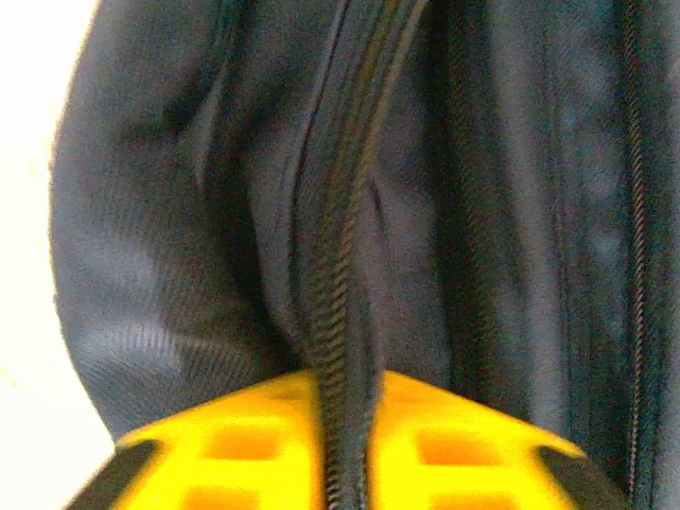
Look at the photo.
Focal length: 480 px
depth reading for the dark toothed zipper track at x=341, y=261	76 millimeters.
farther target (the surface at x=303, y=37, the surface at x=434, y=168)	The surface at x=434, y=168.
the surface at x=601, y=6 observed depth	128 millimeters.
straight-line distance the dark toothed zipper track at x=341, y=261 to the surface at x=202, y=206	34 millimeters.
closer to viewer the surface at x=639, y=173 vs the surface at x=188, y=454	The surface at x=188, y=454.
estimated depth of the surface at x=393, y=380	84 millimeters.
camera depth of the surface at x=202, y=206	94 millimeters.
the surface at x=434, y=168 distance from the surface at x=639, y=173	59 millimeters.
